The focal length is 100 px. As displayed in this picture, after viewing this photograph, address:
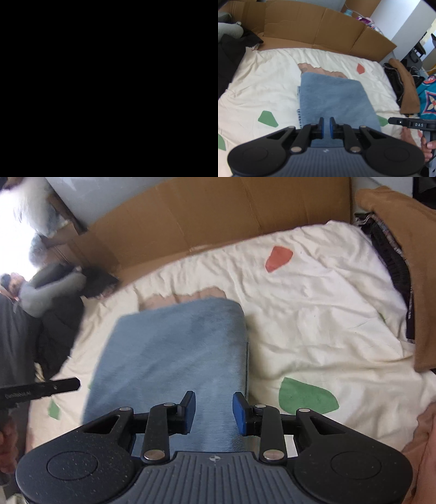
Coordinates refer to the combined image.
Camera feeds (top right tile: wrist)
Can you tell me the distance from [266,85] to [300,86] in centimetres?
10.1

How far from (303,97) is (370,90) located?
26.9 cm

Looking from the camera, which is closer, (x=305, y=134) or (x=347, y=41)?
(x=305, y=134)

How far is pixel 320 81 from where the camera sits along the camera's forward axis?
24.2 cm

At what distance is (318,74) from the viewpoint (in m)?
0.25

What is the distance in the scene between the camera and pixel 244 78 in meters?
0.21

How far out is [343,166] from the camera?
0.147 ft

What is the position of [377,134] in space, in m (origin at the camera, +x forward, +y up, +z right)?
(0.075, -0.032, 0.041)

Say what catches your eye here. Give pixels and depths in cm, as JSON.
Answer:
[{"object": "blue garment", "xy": [333, 100], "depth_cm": 23.1}, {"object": "white sheet", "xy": [259, 76], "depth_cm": 23.3}]

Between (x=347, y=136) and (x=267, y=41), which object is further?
(x=267, y=41)

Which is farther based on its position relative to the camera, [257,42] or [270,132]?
[257,42]

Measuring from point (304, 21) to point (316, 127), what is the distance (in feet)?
1.50

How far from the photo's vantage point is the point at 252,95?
20.4cm

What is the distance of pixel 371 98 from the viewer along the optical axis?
34.8 cm

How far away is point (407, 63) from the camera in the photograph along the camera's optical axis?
2.305 ft

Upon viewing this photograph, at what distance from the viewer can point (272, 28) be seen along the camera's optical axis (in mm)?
357

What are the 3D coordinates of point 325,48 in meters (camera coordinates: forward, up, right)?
(0.456, 0.232, -0.016)

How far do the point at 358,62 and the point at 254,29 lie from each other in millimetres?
554
